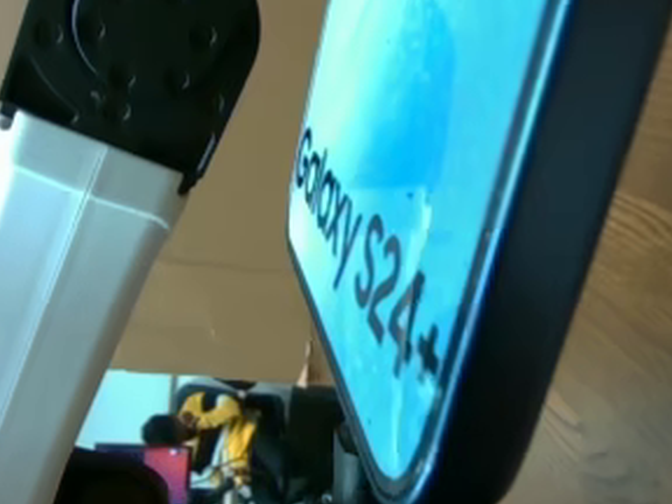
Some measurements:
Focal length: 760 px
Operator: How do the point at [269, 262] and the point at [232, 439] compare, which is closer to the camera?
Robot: point at [269, 262]
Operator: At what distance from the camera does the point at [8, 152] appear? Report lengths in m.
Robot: 0.223
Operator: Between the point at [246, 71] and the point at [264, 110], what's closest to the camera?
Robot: point at [246, 71]
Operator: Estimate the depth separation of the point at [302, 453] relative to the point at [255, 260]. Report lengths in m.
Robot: 2.557
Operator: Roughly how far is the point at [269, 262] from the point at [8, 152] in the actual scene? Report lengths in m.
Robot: 0.722
